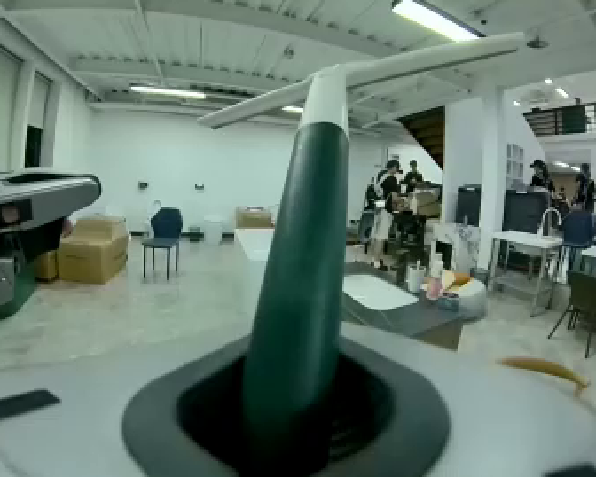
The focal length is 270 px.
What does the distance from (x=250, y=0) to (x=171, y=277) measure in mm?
3306

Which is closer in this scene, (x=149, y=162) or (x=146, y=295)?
(x=146, y=295)

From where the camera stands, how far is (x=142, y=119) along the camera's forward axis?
4581 millimetres

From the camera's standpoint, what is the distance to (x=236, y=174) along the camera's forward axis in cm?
545.6

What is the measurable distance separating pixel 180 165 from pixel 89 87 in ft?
7.445

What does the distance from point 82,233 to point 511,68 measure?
5.846 meters

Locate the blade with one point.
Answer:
[369,77]

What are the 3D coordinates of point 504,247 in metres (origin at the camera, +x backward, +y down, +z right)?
(-3.240, 0.232, 2.831)

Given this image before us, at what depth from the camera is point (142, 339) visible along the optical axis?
2028 mm

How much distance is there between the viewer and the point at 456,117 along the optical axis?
150.06 inches

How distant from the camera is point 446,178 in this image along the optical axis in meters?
4.032

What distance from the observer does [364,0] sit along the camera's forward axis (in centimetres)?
178.9

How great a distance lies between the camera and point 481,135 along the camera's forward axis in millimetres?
3837

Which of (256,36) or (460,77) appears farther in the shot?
(460,77)

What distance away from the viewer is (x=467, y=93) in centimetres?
318.7

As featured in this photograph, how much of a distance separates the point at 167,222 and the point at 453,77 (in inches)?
175.20

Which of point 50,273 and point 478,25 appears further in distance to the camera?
point 50,273

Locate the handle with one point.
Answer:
(298, 240)

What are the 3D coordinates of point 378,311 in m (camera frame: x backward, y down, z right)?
(-1.185, 0.328, 0.354)
